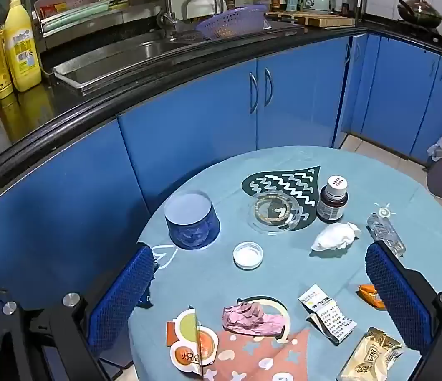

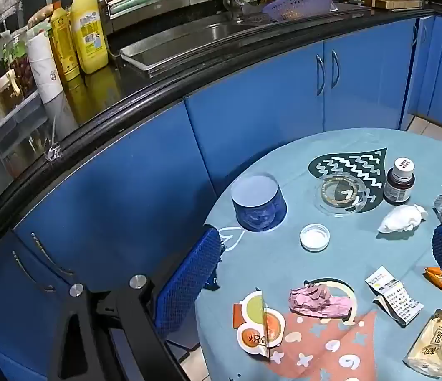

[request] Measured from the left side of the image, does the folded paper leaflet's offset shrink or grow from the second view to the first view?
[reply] Shrink.
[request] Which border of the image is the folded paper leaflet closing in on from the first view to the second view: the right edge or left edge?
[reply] Right edge.
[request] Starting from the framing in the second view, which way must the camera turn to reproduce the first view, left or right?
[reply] Right.
